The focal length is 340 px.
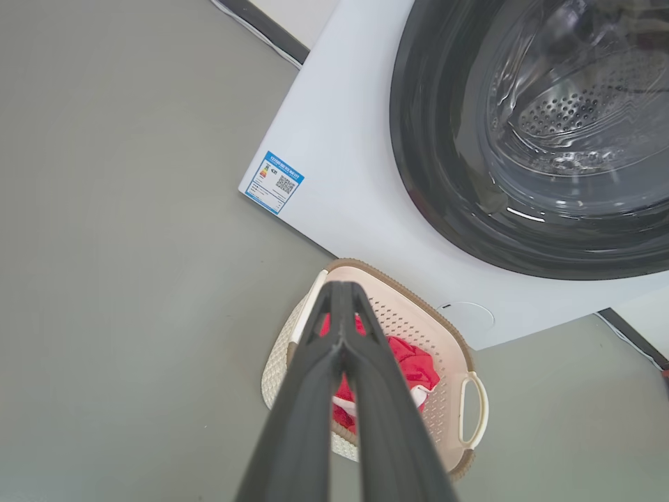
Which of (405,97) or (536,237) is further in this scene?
(536,237)

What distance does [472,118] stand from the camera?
39.9cm

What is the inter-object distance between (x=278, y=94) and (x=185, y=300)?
0.55 meters

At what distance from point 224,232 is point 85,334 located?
0.778 ft

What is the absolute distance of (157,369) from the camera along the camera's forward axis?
17.20 inches

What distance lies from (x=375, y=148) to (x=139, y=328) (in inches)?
15.43

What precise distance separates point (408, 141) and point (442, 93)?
0.222 feet

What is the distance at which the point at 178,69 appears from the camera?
0.69 metres

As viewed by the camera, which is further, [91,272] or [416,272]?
[416,272]

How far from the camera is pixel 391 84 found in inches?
14.78

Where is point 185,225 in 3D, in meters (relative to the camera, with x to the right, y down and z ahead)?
(-0.238, -0.041, 0.546)

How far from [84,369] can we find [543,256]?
0.61 m

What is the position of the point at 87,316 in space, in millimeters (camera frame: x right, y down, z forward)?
(-305, 81, 425)

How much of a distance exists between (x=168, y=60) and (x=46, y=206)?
404 mm

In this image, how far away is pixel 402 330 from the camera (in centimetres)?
57.5

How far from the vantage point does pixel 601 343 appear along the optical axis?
1.06 m

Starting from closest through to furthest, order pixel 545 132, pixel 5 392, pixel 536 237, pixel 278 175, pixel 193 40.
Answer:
pixel 5 392, pixel 545 132, pixel 536 237, pixel 278 175, pixel 193 40

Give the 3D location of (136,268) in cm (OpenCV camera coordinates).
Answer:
(-27.6, 2.5, 48.2)

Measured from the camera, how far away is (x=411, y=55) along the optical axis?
34.5cm

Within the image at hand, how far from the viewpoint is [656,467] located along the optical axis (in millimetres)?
910

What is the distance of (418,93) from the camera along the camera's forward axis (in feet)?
1.22

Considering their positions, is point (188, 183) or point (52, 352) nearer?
point (52, 352)

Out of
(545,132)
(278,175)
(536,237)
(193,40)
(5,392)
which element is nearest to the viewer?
(5,392)
